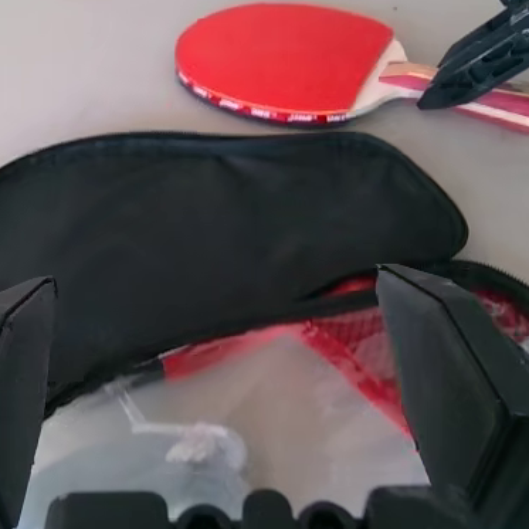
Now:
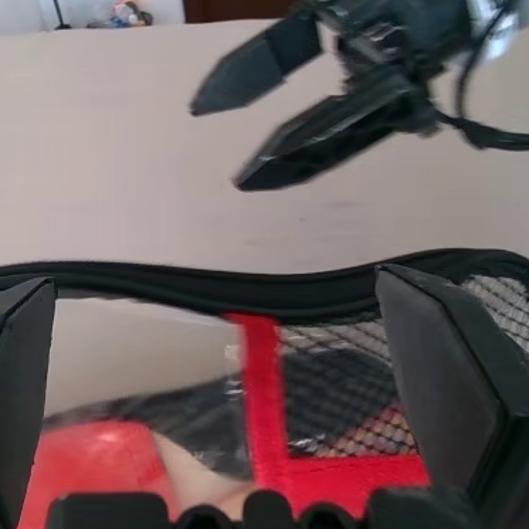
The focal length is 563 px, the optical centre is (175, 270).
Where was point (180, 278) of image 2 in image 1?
moved
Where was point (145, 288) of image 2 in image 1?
moved
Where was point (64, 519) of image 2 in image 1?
on the gripper
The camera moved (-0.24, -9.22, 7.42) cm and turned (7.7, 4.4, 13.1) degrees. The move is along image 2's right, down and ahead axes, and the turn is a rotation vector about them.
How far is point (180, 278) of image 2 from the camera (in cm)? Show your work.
In image 1: it moved, so can't triangulate
Estimated depth: about 16.3 cm
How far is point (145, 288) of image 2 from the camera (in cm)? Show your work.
In image 1: it moved, so can't triangulate
Estimated depth: about 16.0 cm
